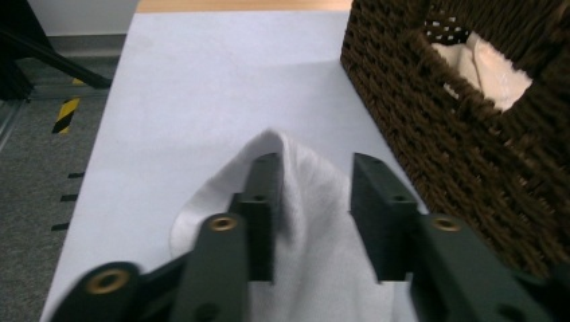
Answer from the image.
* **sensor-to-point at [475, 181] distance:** 5.8 in
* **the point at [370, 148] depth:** 8.6 in
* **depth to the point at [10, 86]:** 42.3 in
